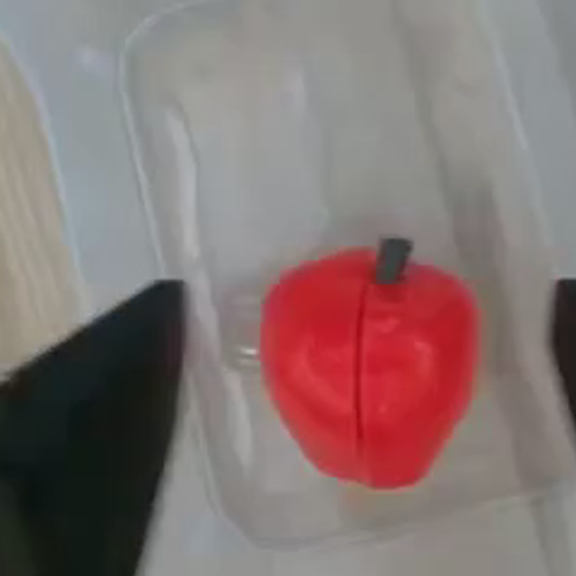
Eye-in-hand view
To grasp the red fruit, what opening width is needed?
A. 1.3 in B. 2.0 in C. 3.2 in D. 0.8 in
B

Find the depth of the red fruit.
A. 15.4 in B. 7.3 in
B

